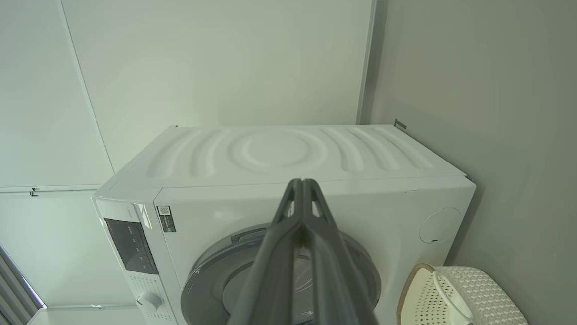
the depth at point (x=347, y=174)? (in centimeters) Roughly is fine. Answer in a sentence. That's 58 cm.
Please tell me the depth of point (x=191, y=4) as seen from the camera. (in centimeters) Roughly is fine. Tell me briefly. 87 cm from the camera.
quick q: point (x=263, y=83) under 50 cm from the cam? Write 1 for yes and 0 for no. 0
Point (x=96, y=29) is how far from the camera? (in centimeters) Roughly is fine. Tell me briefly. Roughly 86 cm.
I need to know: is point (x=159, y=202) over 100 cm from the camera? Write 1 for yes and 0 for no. 0
